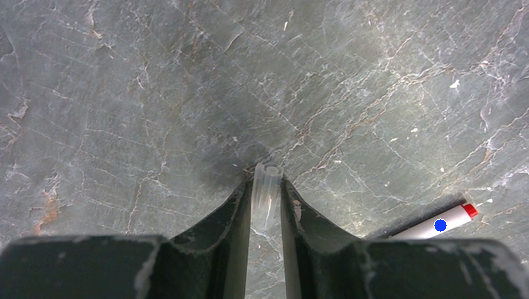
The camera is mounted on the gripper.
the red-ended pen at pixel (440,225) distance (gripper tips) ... 0.107 m.
